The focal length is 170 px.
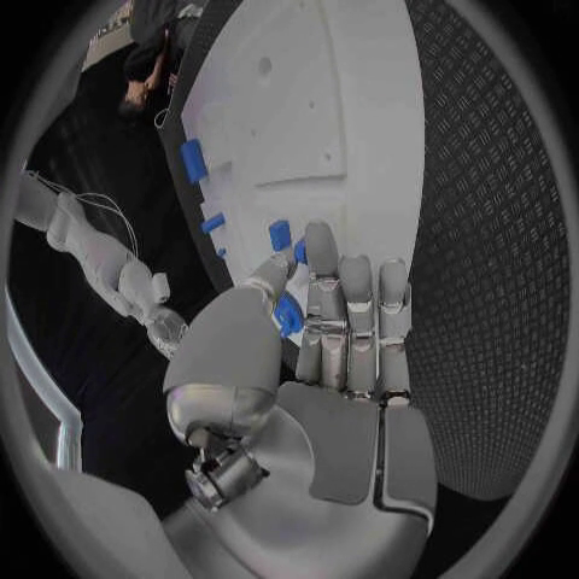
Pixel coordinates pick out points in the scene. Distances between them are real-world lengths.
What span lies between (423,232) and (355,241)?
0.052 meters

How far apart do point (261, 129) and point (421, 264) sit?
0.157 metres

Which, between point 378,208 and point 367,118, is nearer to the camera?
point 367,118

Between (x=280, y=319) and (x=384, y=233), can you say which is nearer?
(x=384, y=233)

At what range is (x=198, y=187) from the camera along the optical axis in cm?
31.3

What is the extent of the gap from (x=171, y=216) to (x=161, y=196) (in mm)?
80

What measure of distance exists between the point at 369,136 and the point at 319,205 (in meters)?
0.055

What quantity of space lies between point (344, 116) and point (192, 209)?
0.490 meters

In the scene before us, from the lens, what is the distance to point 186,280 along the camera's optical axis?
0.644m

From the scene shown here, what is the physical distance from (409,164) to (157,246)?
2.475 ft

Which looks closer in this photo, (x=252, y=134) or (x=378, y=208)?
(x=378, y=208)

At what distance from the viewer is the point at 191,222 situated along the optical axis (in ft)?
1.654

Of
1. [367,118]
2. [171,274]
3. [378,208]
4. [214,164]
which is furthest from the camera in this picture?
[171,274]

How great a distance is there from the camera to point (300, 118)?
0.090 metres

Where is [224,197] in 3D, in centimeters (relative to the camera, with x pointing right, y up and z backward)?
(-10.6, 11.8, -23.0)

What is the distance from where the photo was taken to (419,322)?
110 mm

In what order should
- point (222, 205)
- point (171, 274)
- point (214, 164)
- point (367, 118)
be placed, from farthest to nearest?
point (171, 274) > point (222, 205) > point (214, 164) > point (367, 118)

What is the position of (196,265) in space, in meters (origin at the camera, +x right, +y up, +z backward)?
(-0.430, 0.086, -0.656)

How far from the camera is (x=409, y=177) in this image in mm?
73

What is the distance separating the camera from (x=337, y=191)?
0.110 metres

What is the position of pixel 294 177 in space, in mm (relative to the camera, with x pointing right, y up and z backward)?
(2, 73, -120)

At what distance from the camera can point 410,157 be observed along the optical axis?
0.066m

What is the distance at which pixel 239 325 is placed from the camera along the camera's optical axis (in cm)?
6.1
